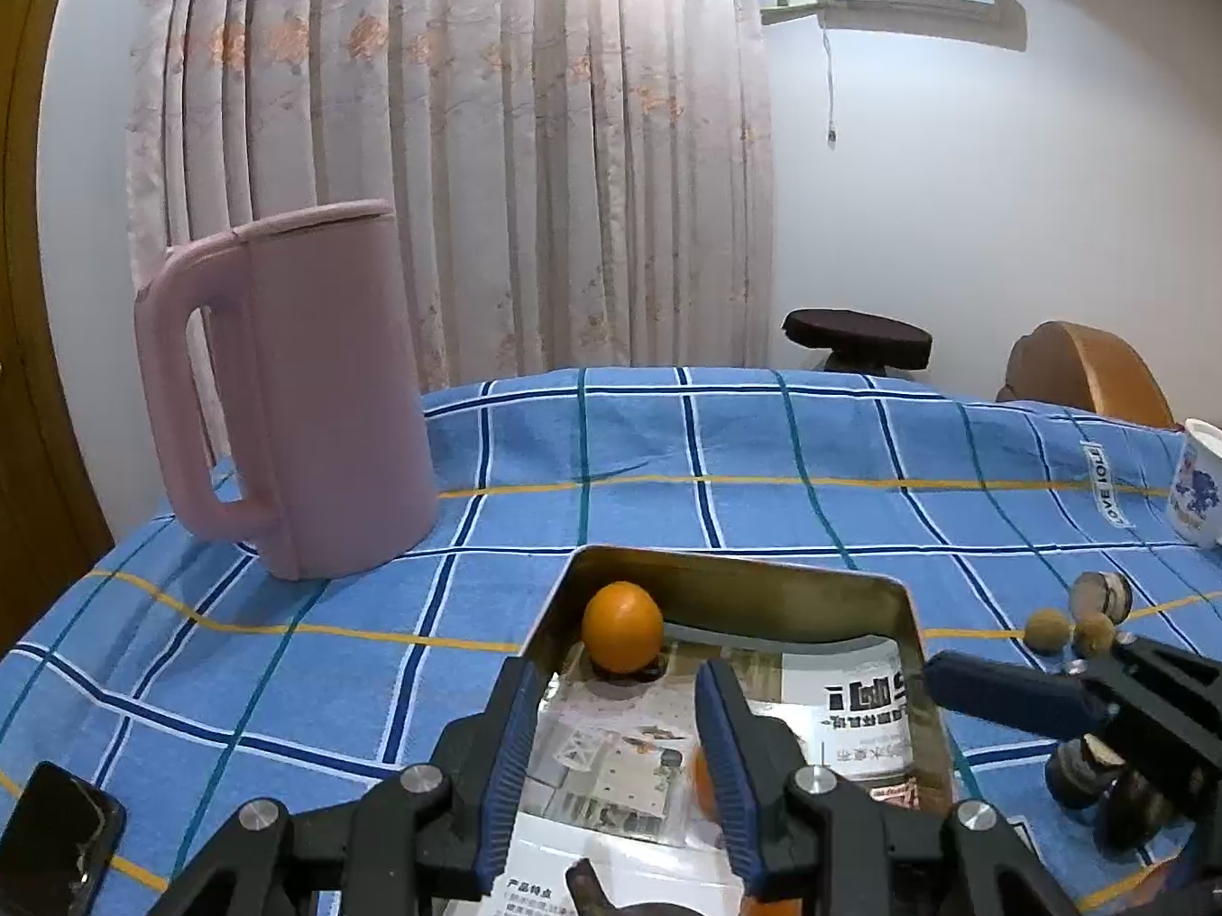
Horizontally in the photo, is the path from the smaller orange fruit near (623,619) to the pink jug to the right or to the left?

left

From what you can see, is the smaller orange fruit near (623,619) narrow enough to fit between fingers opened to 0.08 m?

Yep

Image-space vertical direction needed to move the smaller orange fruit near (623,619) onto the pink jug: up or down?

up

